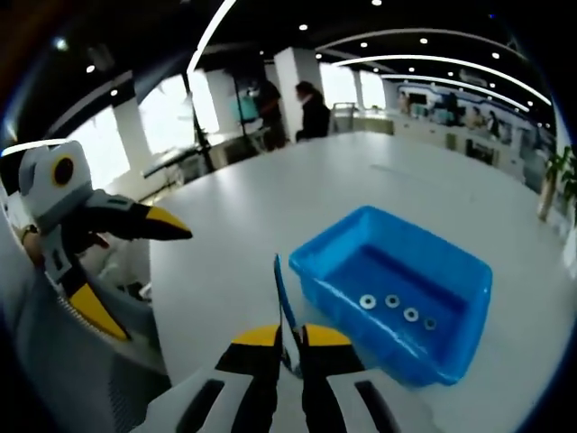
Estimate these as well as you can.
Input: Which has the larger depth value, the spot at pixel (138, 144) or the spot at pixel (247, 195)?
Output: spot at pixel (138, 144)
Input: Now find how far the spot at pixel (452, 256) is from the spot at pixel (138, 144). Answer in inches. A rough figure will do.
Output: 172
Input: depth check: the spot at pixel (452, 256) vs the spot at pixel (321, 209), which is farther
Output: spot at pixel (321, 209)
Input: Distance from camera to the spot at pixel (302, 385): does it exceed 2in?
Output: Yep.
